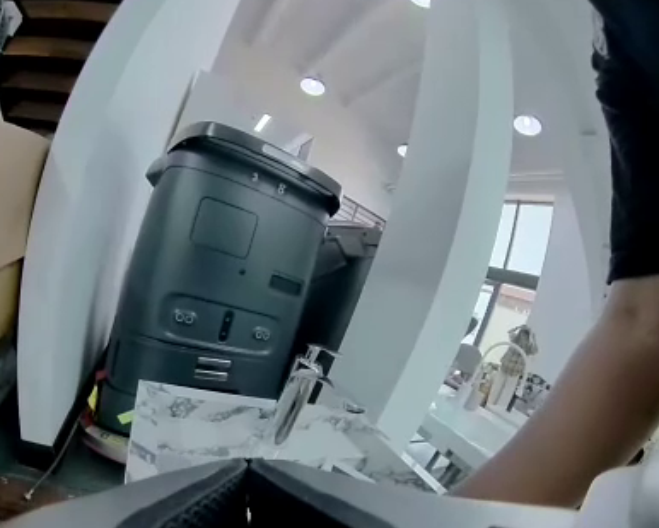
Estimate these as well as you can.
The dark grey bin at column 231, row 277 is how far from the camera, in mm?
639 mm.

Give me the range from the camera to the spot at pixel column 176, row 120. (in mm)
1407 mm.

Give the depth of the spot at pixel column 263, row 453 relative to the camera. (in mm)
294 mm.

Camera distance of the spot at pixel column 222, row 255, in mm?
623 mm.

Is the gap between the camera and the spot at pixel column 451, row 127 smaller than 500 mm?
No.

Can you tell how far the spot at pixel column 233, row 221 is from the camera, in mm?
633 mm.

